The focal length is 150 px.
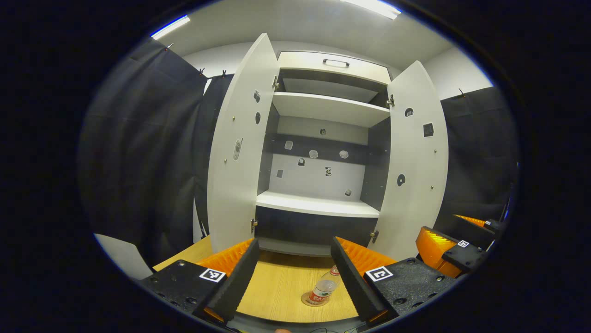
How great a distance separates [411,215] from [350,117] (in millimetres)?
549

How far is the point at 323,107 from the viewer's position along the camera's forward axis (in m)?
0.57

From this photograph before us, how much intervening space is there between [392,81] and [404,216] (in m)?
0.57

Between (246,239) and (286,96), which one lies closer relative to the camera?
(246,239)

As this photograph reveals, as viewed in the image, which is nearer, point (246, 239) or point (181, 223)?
point (246, 239)

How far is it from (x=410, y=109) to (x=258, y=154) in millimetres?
517

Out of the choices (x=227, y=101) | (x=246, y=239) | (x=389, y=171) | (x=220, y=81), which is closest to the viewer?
(x=227, y=101)

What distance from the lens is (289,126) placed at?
2.458 ft

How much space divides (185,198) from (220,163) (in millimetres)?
884

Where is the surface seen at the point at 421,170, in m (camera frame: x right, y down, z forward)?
(0.326, 0.006, 0.277)

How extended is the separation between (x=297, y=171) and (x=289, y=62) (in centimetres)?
59.6

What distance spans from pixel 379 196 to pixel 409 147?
10.61 inches

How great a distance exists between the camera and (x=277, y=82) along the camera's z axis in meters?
0.49

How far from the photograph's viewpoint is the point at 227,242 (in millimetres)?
282

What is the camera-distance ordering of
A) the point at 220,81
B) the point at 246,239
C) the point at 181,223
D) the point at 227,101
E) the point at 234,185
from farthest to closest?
the point at 220,81
the point at 181,223
the point at 246,239
the point at 234,185
the point at 227,101

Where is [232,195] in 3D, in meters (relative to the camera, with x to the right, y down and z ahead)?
(-0.141, 0.067, 0.305)

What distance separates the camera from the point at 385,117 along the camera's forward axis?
51.4 cm

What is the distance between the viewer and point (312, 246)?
0.53 meters

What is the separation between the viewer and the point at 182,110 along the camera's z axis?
736 millimetres

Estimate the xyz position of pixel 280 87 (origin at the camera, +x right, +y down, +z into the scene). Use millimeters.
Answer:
(-65, -404, 556)

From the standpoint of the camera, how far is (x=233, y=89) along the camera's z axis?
22.5 cm

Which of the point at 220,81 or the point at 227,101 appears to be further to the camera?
the point at 220,81

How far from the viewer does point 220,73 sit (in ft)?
3.18
